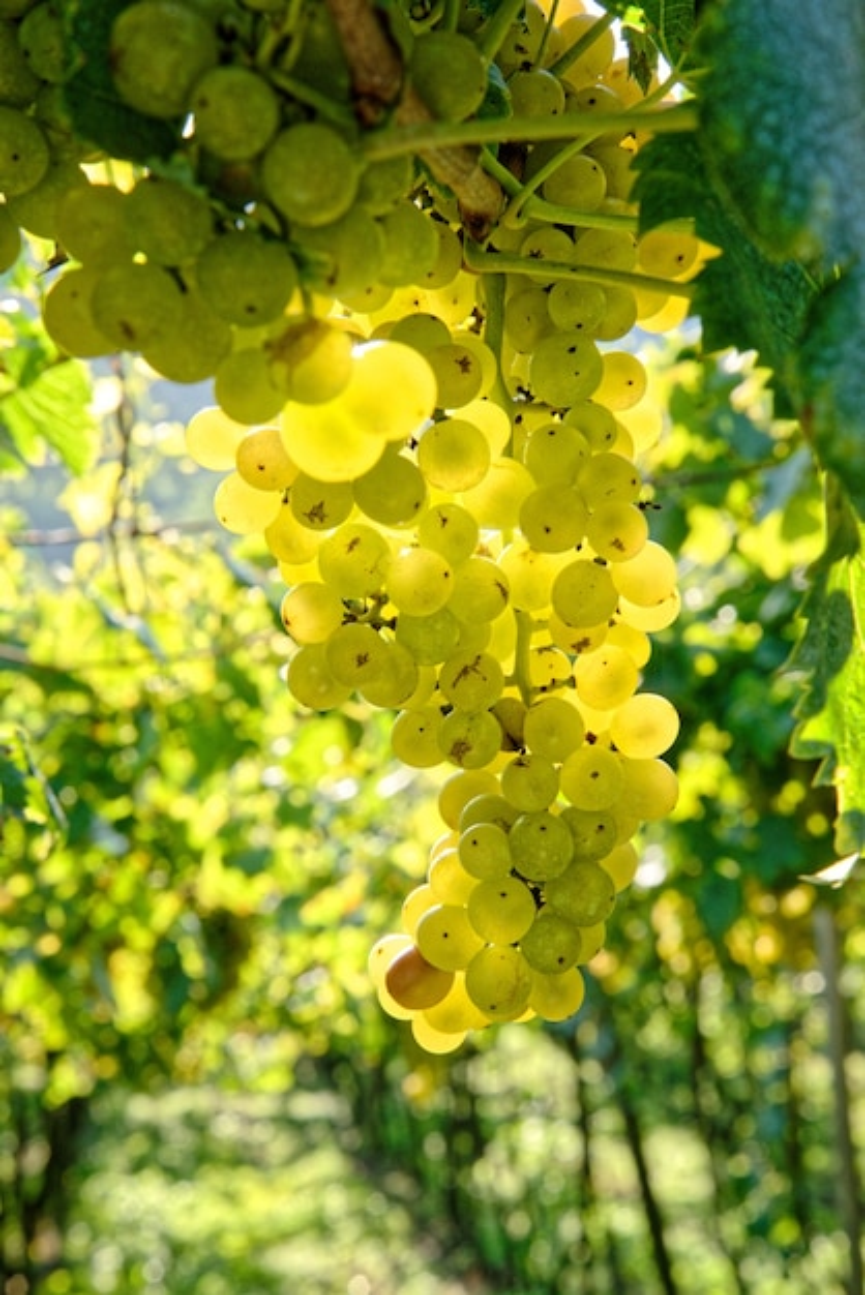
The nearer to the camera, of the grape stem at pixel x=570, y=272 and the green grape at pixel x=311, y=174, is the green grape.
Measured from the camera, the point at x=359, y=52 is twenty-nine centimetres away.
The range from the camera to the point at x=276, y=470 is thirty-six centimetres.
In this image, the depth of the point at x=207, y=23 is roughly twenty-nine centimetres.
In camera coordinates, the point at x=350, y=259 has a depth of thirty centimetres.
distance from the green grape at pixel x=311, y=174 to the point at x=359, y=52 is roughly two centimetres
